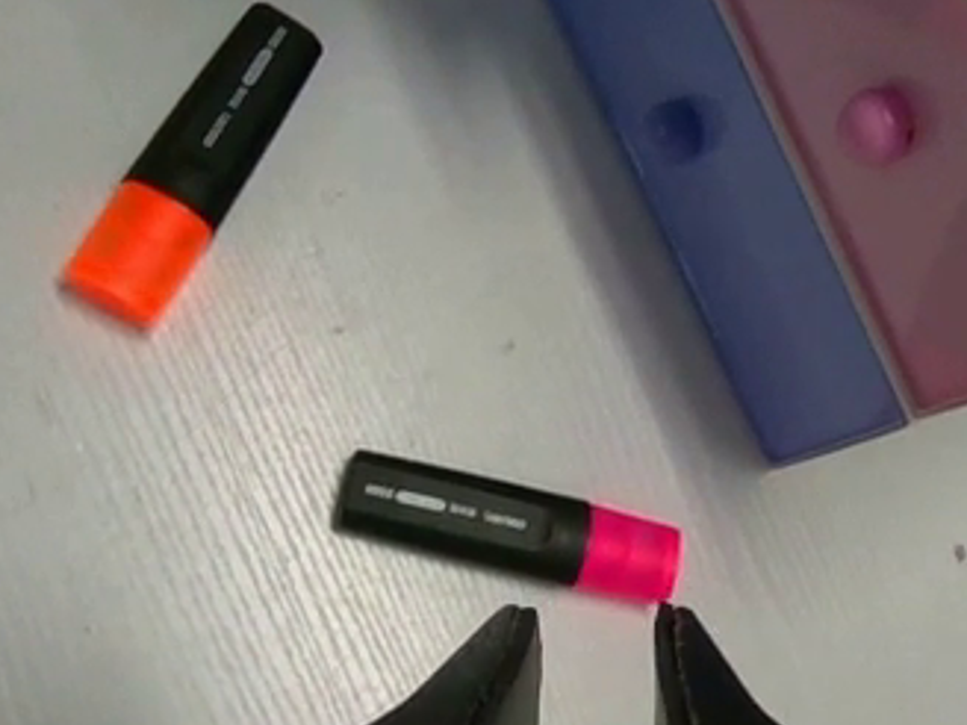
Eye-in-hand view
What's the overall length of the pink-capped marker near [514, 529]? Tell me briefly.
Around 0.104 m, longest side.
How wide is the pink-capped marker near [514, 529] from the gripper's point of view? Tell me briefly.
0.025 m wide.
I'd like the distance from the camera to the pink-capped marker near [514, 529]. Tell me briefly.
Roughly 0.344 m from the viewpoint.
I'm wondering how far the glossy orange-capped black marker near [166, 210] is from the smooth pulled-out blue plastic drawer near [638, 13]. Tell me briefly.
Around 0.154 m, point to point.
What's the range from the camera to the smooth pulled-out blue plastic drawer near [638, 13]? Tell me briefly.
Depth: 0.358 m.
